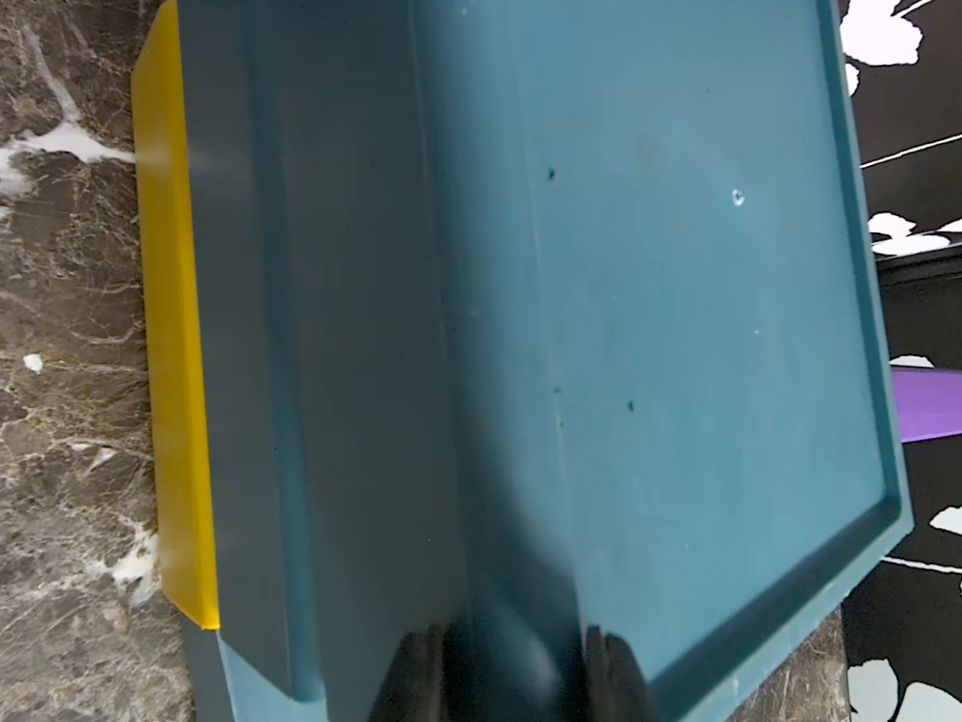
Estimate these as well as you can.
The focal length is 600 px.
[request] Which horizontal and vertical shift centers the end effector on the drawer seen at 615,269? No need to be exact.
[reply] Right by 2 centimeters / up by 4 centimeters.
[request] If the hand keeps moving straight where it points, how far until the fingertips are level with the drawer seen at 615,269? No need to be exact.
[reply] Roughly 5 centimeters.
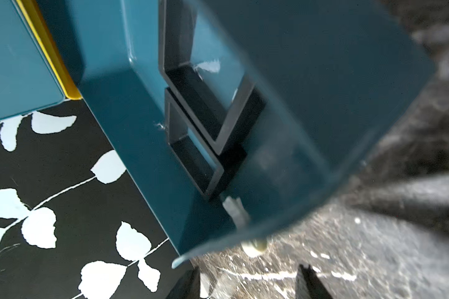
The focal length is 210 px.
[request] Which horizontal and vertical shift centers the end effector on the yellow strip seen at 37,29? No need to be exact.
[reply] Left by 14 centimeters / up by 10 centimeters.
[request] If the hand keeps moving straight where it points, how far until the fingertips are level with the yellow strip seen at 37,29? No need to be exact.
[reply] Roughly 10 centimeters.
